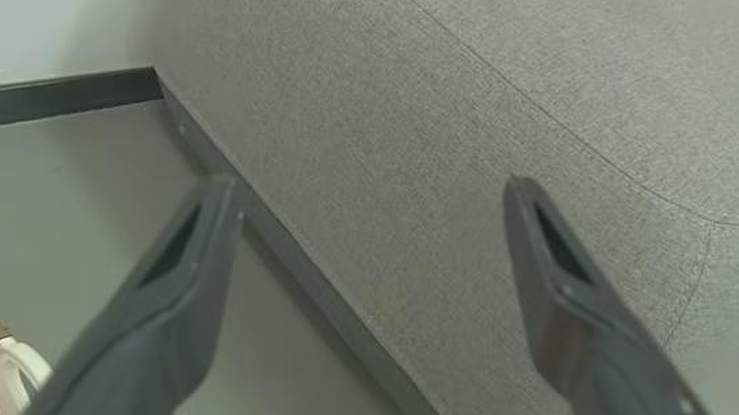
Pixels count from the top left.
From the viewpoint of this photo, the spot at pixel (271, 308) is 63.2 cm away.
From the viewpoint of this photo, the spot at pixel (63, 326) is 53.9 cm away.
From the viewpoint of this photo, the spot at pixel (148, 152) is 71.2 cm away.
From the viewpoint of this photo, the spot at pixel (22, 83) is 65.7 cm away.
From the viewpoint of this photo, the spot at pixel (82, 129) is 70.1 cm away.
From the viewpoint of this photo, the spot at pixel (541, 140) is 39.7 cm away.
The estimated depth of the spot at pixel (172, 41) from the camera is 60.4 cm.
